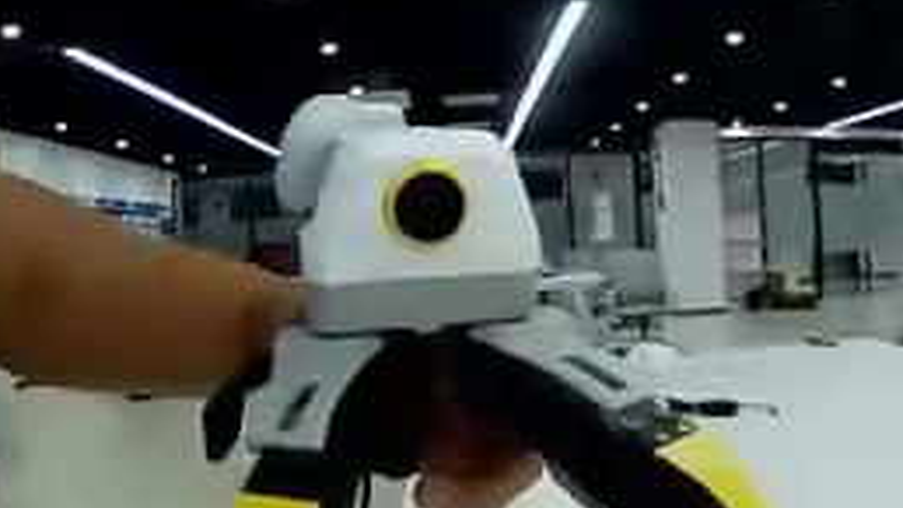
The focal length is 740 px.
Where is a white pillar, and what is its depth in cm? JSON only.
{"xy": [691, 218], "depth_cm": 556.6}
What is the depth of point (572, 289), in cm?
571.5
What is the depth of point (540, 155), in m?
5.753
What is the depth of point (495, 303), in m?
0.240
